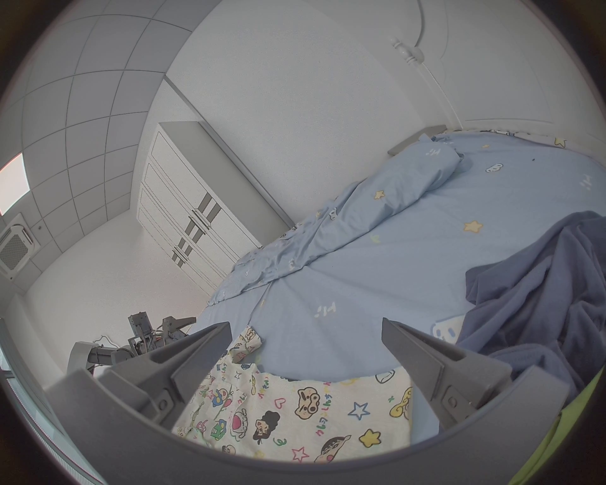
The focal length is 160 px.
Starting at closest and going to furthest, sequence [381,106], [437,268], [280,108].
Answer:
[437,268] < [381,106] < [280,108]

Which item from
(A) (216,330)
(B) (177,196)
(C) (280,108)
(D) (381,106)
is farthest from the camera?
(B) (177,196)

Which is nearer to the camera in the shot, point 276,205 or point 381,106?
point 381,106

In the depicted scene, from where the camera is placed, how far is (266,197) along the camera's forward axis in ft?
5.43

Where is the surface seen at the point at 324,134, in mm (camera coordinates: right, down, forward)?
(186, -910, 1208)

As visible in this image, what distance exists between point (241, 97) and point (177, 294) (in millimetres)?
3050

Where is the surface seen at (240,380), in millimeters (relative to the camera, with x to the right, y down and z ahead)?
(-139, 305, 285)

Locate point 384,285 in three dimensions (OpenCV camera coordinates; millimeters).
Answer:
(147, 76, 270)

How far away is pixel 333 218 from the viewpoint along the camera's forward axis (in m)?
0.57

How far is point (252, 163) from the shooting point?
1495mm

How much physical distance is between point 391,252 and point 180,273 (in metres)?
2.77

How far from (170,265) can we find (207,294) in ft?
2.44

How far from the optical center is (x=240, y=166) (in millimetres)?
1528

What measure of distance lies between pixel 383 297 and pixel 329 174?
4.418 feet

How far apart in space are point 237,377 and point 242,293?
53.3 cm

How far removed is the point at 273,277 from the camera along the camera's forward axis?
2.127 feet

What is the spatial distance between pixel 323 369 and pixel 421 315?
0.540 ft

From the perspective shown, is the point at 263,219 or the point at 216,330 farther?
the point at 263,219

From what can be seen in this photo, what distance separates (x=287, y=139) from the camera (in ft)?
4.28

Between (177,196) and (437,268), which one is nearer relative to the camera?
(437,268)

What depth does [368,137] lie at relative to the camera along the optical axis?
1.14 meters

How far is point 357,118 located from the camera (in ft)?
3.52

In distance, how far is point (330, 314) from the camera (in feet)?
0.99
